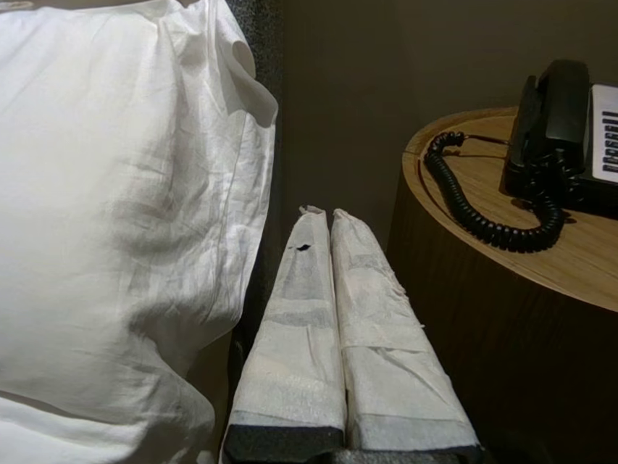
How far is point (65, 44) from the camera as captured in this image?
39.2 cm

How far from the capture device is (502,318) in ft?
1.209

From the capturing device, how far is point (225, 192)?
415 mm

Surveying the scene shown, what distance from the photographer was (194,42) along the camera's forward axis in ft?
1.371

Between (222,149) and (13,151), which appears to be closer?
(13,151)

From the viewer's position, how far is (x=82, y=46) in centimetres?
39.3

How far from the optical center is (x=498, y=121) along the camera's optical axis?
1.921ft

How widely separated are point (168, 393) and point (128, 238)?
100mm

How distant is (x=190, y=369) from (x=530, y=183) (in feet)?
1.075

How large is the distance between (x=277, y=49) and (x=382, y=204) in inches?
13.71

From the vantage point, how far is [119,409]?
256 millimetres

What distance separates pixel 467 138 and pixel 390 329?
0.493 metres

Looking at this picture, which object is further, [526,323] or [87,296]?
[526,323]

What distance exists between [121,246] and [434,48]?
21.90 inches

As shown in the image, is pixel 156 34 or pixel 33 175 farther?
pixel 156 34

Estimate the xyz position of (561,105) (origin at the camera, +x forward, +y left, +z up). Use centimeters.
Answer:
(44.5, -23.0, 11.5)

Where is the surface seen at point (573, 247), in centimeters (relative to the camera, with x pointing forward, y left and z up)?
(38.5, -21.0, -1.3)

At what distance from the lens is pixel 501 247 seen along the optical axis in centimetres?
37.5

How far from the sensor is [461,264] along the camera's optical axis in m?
0.381

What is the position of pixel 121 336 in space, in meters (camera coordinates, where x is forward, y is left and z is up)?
(0.260, 0.106, -0.059)

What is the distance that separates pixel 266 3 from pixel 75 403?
0.393m
